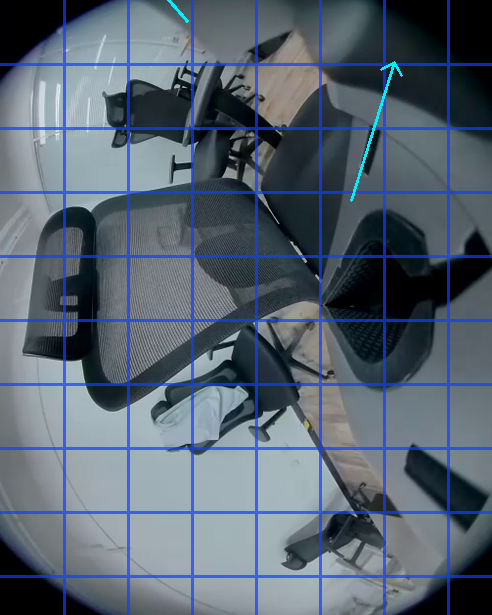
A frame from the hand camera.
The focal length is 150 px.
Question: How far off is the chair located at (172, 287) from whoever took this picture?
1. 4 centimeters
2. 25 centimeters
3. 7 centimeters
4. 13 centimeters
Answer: 2

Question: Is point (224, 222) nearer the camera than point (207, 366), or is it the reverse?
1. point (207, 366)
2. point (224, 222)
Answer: 2

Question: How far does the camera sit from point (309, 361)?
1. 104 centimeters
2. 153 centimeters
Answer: 1

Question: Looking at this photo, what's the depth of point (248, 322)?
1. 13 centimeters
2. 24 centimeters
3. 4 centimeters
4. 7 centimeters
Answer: 2

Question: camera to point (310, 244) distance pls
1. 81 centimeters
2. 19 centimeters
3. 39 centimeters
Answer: 3

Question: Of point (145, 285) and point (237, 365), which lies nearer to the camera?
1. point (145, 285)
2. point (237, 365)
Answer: 1

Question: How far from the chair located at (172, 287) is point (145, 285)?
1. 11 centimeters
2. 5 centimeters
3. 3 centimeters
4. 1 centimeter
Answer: 2

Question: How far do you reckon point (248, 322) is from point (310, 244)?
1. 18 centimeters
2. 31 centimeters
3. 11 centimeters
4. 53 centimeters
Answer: 2

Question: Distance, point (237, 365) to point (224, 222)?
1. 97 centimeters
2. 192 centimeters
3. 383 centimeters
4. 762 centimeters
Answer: 1

